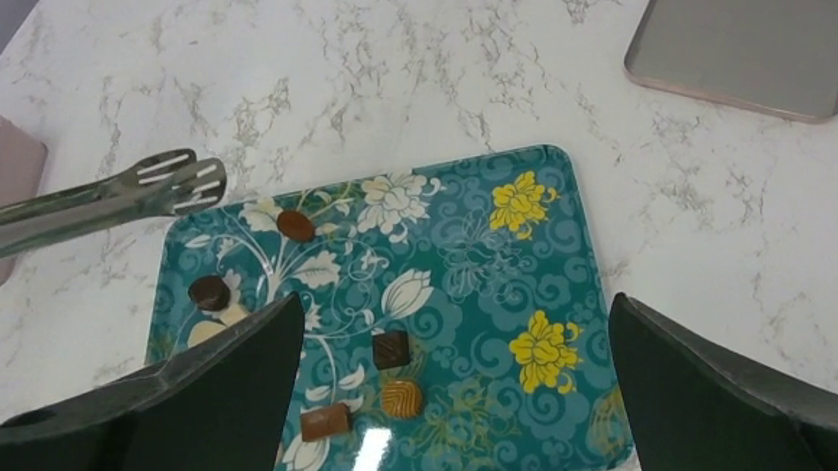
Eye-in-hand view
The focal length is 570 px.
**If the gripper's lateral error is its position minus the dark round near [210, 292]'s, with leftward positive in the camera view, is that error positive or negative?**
Negative.

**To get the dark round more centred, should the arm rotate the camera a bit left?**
Yes.

